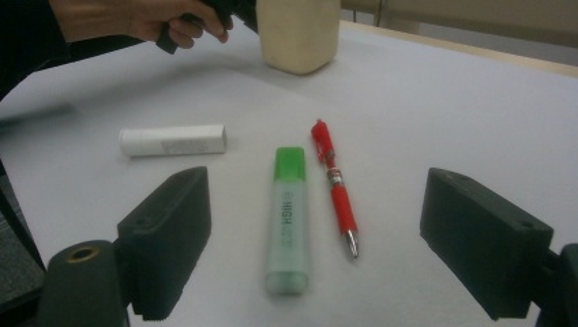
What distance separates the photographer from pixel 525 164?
0.238 metres

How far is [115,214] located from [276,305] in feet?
0.455

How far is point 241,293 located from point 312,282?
0.041 meters

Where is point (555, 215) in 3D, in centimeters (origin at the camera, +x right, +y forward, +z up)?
(18.0, 19.9, -3.5)

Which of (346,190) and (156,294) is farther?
(346,190)

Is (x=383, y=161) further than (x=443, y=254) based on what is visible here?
Yes

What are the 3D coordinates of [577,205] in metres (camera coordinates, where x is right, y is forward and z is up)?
(0.200, 0.205, -0.029)

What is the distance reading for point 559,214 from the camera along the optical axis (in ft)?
0.654

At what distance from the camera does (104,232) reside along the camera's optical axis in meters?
0.205

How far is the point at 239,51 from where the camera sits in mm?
455

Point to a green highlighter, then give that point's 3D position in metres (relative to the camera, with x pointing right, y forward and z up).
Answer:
[288, 218], at (0.000, 0.189, -0.035)

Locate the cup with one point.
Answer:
(297, 34)

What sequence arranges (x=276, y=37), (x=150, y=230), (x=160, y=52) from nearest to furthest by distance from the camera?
(x=150, y=230), (x=276, y=37), (x=160, y=52)

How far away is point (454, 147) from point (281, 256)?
187 millimetres

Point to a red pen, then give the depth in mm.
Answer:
(334, 184), 216 mm

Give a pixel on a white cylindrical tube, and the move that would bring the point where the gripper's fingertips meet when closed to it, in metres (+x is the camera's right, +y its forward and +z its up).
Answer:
[172, 141], offset (-0.109, 0.144, 0.026)

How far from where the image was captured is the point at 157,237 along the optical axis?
0.062m

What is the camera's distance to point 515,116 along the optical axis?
11.39 inches

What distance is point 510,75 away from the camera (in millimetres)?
356

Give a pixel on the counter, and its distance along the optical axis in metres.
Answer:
(443, 116), 0.295 metres

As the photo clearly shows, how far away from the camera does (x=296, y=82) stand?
36.8 cm

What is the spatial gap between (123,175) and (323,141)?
0.173 meters
